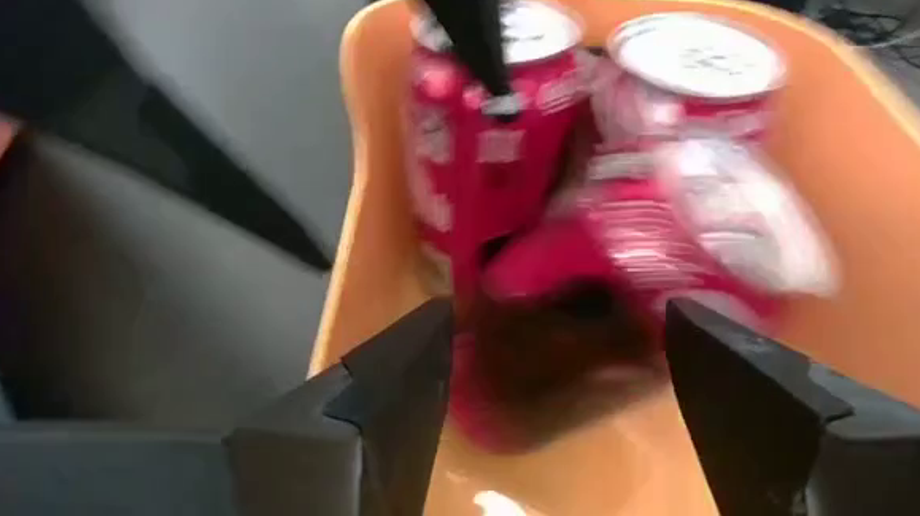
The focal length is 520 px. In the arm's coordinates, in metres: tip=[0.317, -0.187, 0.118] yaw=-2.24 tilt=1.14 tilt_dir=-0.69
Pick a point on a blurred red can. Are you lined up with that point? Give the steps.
Blurred red can: at (548, 261)
Going straight down, the gripper lands at: (521, 497)
Error right in the picture: about 0.004 m
Error up in the picture: about 0.037 m
Picture right, in the arm's axes = (cos(yaw), sin(yaw)) = (cos(-2.24), sin(-2.24)) = (-0.620, -0.784)
Picture up, in the arm's axes = (-sin(yaw), cos(yaw)) = (0.784, -0.620)
Move = error right * picture right + error up * picture up = 0.004 * (-0.620, -0.784) + 0.037 * (0.784, -0.620) = (0.027, -0.026) m
Goal = tip + move = (0.317, -0.187) + (0.027, -0.026) = (0.344, -0.213) m
Distance to move = sqrt(0.027^2 + (-0.026)^2) = 0.037 m
Lined up (within 0.02 m)? 0.037 >= 0.02, so no
